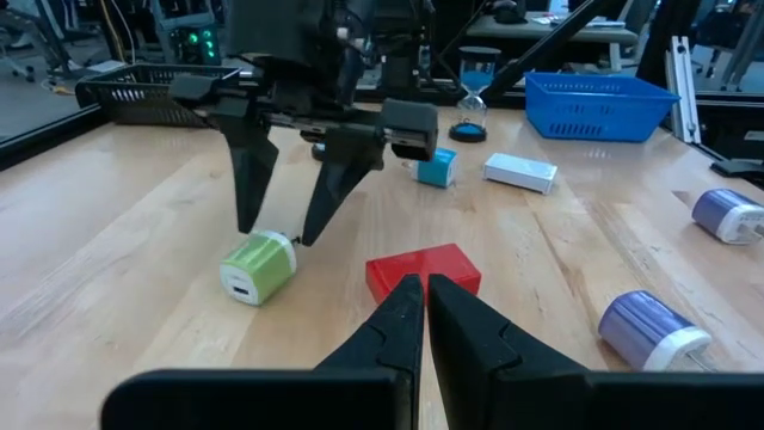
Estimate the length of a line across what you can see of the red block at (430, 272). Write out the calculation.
Actual size ≈ 6.6 cm
Edges: (366, 280), (475, 267)
Apparent size = sqrt((475 - 366)^2 + (280 - 267)^2) = 110 px
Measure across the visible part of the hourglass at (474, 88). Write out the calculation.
Actual size ≈ 10.0 cm
Edges: (468, 141), (480, 47)
Apparent size = sqrt((480 - 468)^2 + (141 - 47)^2) = 95 px
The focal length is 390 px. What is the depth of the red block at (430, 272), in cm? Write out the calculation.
Depth = focal length * actual size / apparent size = 390 * 6.6 / 110 = 23.4 cm
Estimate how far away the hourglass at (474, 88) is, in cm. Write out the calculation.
Depth = focal length * actual size / apparent size = 390 * 10.0 / 95 = 41.1 cm
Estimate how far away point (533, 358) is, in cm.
6.1
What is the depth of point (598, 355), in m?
0.198
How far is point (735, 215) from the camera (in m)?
0.273
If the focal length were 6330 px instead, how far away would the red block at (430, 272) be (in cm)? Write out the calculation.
Depth = focal length * actual size / apparent size = 6330 * 6.6 / 110 = 379.8 cm
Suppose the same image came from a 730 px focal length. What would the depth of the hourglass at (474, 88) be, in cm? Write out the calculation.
Depth = focal length * actual size / apparent size = 730 * 10.0 / 95 = 76.8 cm
